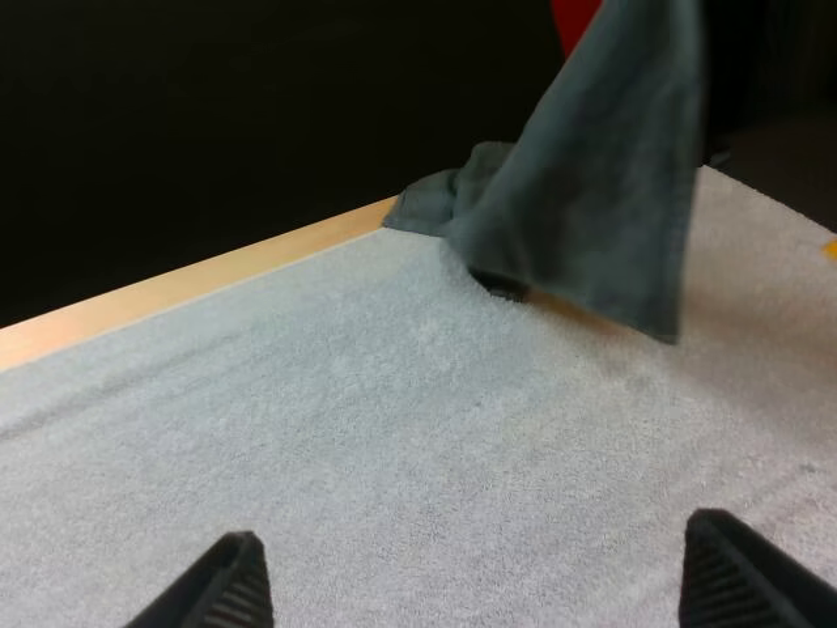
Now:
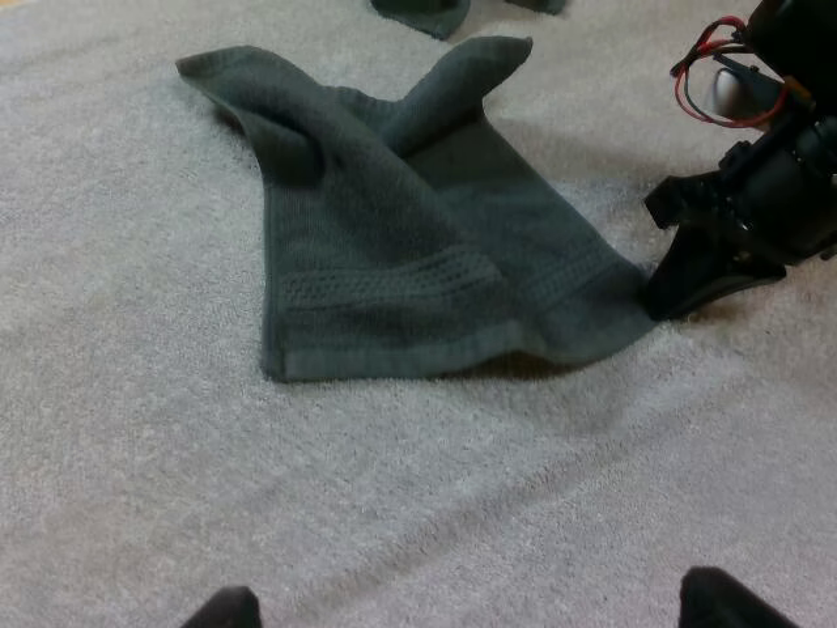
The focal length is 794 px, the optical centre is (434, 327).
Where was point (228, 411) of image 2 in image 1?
out of view
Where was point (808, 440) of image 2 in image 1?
out of view
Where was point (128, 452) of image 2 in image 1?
out of view
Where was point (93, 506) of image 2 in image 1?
out of view
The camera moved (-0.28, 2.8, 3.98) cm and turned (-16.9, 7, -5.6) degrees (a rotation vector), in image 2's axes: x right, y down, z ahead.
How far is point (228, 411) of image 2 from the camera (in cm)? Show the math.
In image 1: out of view, so can't triangulate
Estimated depth ≈ 38.3 cm
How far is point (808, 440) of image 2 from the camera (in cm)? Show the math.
In image 1: out of view, so can't triangulate
Estimated depth ≈ 42.0 cm
